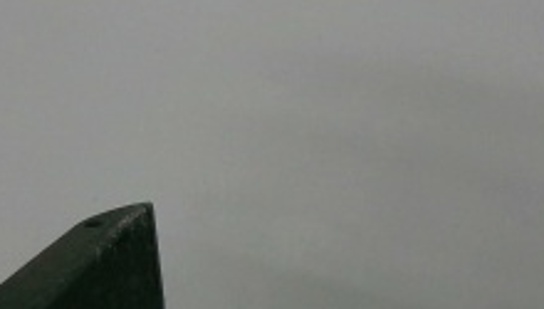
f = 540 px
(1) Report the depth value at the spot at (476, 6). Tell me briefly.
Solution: Somewhere near 16.9 cm.
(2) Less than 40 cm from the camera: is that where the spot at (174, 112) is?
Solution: Yes.
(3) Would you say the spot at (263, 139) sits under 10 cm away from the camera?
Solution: No.
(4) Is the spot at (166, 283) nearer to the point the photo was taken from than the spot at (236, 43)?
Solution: Yes.
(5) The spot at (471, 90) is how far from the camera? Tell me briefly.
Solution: It's roughly 15.0 cm from the lens.
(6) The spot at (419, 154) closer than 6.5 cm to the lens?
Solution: No.
